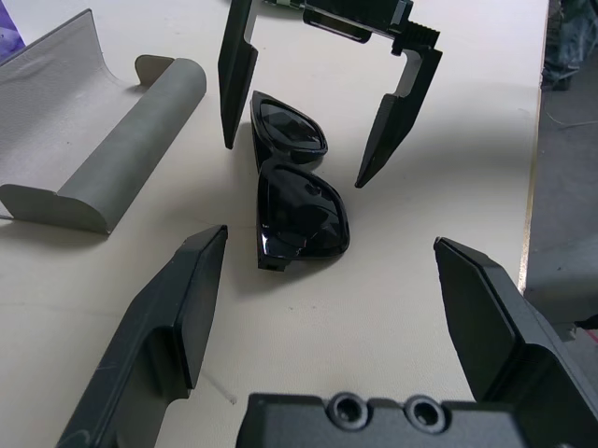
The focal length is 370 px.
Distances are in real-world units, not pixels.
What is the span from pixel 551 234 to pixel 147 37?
126.3 centimetres

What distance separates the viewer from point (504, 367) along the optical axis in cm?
8.1

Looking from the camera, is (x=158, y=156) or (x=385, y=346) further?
(x=158, y=156)

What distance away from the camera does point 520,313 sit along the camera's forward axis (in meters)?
0.083

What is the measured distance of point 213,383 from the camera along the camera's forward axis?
0.156 metres

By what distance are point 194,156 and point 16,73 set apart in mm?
112

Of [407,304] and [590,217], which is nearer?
[407,304]

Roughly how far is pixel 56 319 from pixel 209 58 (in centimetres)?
27.2

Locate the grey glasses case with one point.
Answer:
[112, 159]

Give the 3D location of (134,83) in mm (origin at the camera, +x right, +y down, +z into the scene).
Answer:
(-139, -122, 309)

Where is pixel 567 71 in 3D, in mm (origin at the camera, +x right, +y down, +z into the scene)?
(1256, -724, 1687)

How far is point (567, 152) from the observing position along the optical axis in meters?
1.445

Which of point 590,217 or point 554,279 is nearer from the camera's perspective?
point 554,279

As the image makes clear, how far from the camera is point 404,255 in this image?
206mm

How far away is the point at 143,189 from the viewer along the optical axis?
0.230 metres

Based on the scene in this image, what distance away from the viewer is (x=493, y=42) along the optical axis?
0.383 meters

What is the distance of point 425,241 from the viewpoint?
213 mm

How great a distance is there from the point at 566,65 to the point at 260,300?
2101 mm
